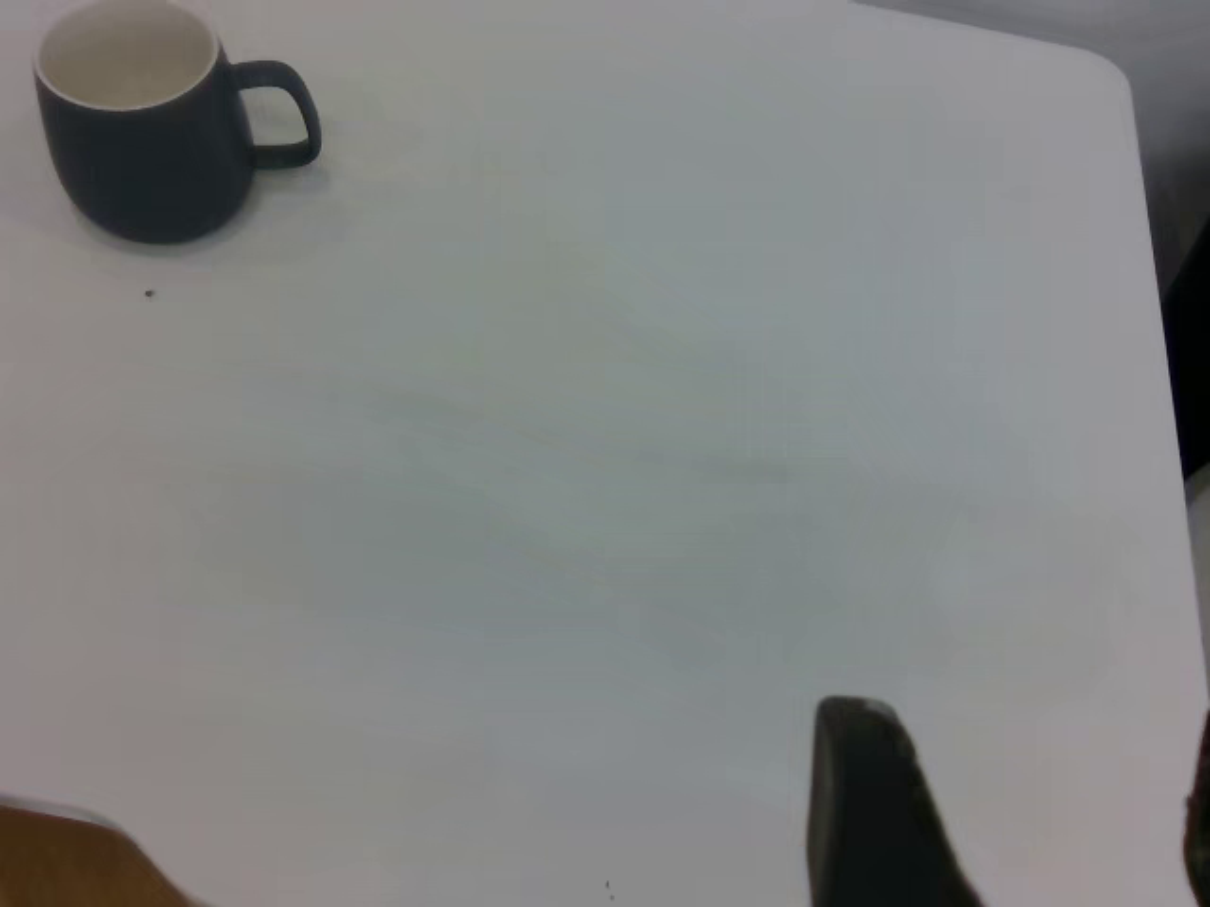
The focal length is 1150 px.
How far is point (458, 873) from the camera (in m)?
0.432
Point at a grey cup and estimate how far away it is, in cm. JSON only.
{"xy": [142, 123], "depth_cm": 49.9}
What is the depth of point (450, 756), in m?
0.454
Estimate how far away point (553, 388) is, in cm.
54.5
